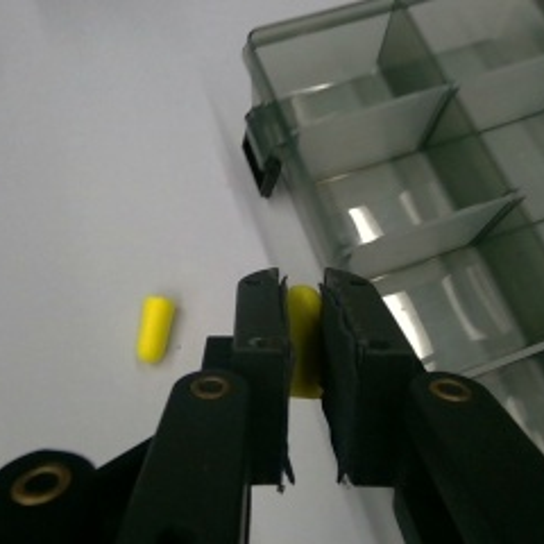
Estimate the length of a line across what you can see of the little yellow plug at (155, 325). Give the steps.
Physical span ≈ 2.4 cm
Edge pixels: (150, 363), (160, 298)
Span in the image = √((160 − 150)² + (363 − 298)²) = 66 px
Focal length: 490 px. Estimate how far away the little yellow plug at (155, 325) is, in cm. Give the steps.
Distance from the camera = focal length × physical span / span in the image = 490 × 2.4 / 66 = 17.8 cm
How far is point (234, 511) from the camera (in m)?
0.05
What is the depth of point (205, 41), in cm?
24.5
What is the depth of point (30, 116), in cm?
23.3
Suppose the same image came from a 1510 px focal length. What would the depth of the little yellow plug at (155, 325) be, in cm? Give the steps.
Distance from the camera = focal length × physical span / span in the image = 1510 × 2.4 / 66 = 54.9 cm
